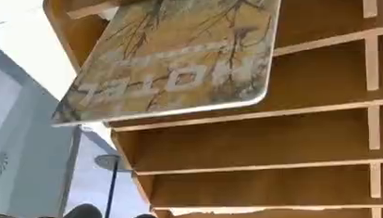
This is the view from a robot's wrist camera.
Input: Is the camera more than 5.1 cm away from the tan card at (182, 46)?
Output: Yes
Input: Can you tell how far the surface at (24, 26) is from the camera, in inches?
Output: 9.8 in
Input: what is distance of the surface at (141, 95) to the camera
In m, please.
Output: 0.091 m
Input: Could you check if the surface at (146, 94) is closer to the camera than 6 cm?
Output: No
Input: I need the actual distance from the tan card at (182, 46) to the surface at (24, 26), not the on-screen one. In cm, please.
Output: 18.6 cm
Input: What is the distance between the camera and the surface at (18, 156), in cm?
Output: 122.4 cm
